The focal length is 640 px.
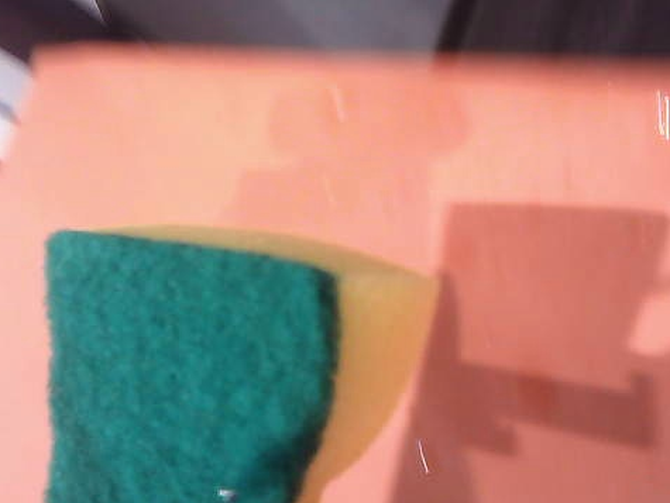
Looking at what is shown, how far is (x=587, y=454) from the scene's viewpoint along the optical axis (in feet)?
0.667

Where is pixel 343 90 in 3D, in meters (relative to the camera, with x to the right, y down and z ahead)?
(0.004, -0.075, 0.297)

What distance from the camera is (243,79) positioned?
33.5 cm

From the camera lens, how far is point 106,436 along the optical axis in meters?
0.102

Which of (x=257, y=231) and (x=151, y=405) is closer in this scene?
(x=151, y=405)

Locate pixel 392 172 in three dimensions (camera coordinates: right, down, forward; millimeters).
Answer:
(24, -33, 270)

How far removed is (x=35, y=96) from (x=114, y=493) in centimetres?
40.4

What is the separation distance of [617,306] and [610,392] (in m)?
0.028

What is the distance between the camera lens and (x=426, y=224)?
255 millimetres

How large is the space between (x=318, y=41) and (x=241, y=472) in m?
0.270

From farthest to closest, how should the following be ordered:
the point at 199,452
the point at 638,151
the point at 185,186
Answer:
the point at 185,186 → the point at 638,151 → the point at 199,452

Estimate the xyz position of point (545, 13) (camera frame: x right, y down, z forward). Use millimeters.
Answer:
(85, -97, 262)

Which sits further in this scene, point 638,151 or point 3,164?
point 3,164

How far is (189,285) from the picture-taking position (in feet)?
0.307

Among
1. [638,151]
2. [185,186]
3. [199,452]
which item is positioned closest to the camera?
[199,452]

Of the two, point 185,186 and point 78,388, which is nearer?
point 78,388

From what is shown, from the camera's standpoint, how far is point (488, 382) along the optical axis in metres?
0.225

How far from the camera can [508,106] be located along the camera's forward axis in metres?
0.251

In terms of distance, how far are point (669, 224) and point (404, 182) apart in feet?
0.324

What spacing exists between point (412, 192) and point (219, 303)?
0.592 feet

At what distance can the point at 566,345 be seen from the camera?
0.708ft

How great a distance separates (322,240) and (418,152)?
0.181ft

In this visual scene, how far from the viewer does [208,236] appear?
0.311 metres
